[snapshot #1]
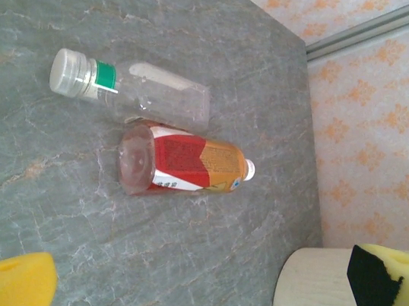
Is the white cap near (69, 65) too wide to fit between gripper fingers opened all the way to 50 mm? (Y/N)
N.
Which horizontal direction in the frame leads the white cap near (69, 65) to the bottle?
Right.
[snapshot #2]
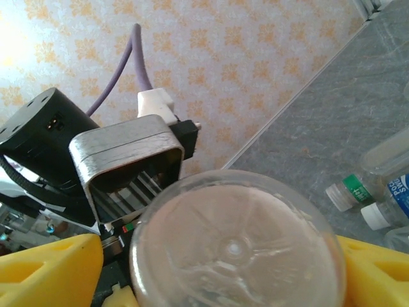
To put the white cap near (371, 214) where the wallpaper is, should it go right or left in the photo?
Left.
